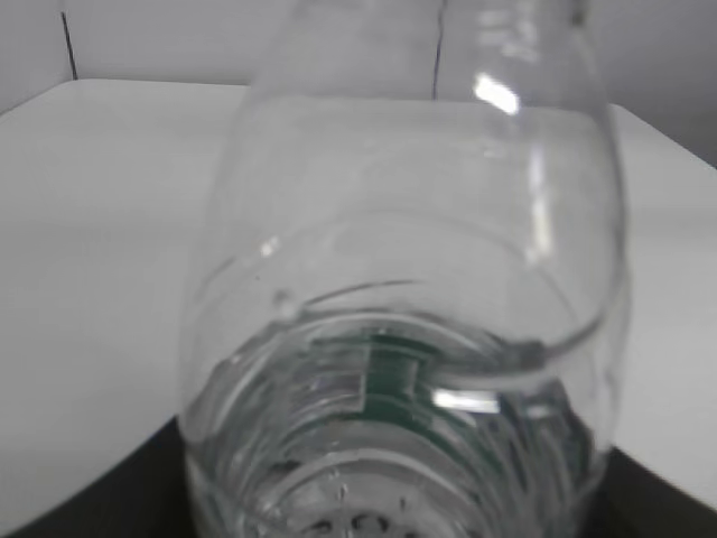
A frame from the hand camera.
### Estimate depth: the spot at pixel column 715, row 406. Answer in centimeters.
around 22.6 cm

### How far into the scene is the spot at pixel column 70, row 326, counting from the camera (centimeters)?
around 25.3 cm

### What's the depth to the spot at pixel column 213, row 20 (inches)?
around 22.6 in

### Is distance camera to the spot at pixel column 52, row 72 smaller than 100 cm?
yep

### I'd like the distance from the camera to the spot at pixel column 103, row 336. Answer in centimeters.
around 24.9 cm

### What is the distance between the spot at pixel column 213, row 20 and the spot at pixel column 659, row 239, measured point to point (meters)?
around 0.468 m

